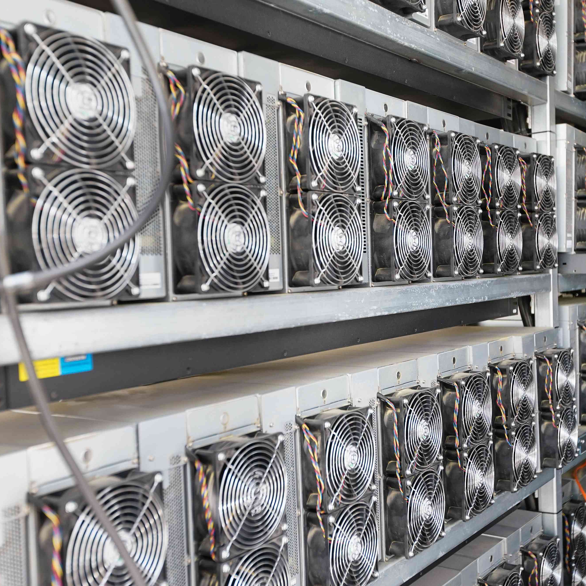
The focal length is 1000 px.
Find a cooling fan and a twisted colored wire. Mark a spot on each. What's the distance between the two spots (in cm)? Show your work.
Cooling fan: pixel (72, 99), depth ≈ 85.9 cm
Twisted colored wire: pixel (20, 104), depth ≈ 82.6 cm
Gap in the image plane ≈ 3.5 cm
Depth gap = 85.9 - 82.6 = 3.3 cm
Straight-line distance = √(gap in the image plane² + depth gap²) = √(3.5² + 3.3²) = 4.8 cm
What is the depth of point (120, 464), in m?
0.927
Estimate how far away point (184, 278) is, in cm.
99.2
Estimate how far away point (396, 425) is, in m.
1.270
